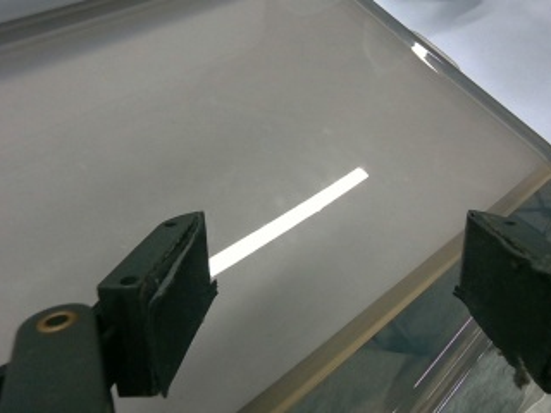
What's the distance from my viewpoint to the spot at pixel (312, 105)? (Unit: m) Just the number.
0.185
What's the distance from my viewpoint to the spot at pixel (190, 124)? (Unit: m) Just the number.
0.169
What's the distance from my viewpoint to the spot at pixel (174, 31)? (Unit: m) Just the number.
0.197
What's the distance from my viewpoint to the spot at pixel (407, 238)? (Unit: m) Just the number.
0.155
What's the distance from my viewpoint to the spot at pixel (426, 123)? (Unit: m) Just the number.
0.190
